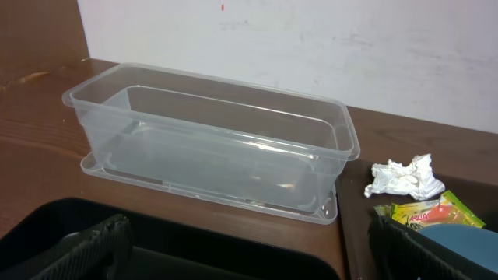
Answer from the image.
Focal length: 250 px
1. What is the depth gap between the gripper fingertips and the tub at (218, 148), along the approach direction only, in centimeters? A rough figure will do. Tell me briefly.
Something like 16 centimeters.
2. Say whether the tub at (218, 148) is left of the gripper. True or false?
true
